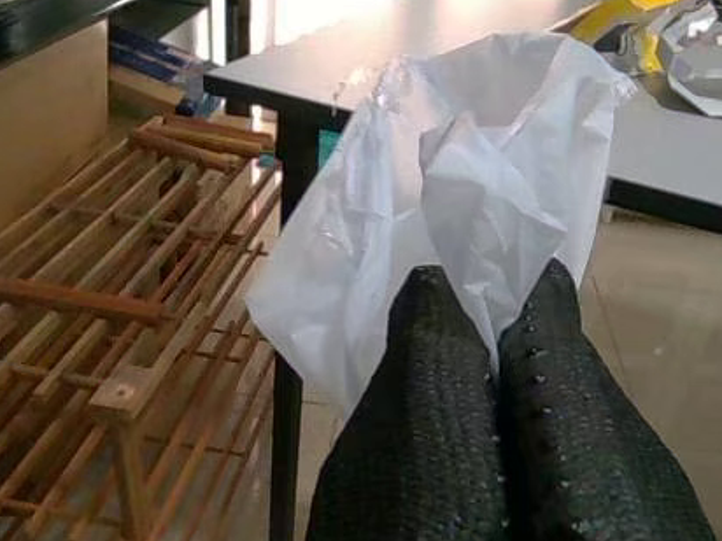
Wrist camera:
is point <144, 46> behind point <111, 412> depth-wise
Reply YES or NO. Answer: YES
Point <538, 289> and point <106, 30>: which is further from the camera? Answer: Point <106, 30>
What's the camera depth reading for point <123, 242>? Answer: 76.6 cm
Tell me the distance from the viewpoint to point <314, 123>. Answer: 52.2 cm
Straight-line distance, point <111, 412> to point <123, 242>? Answer: 23.2 cm
I'd like the distance from the camera to point <321, 86>. Answer: 53.6 cm
I'd like to know the distance between point <314, 123> and point <538, 289>. Answer: 46.4 cm
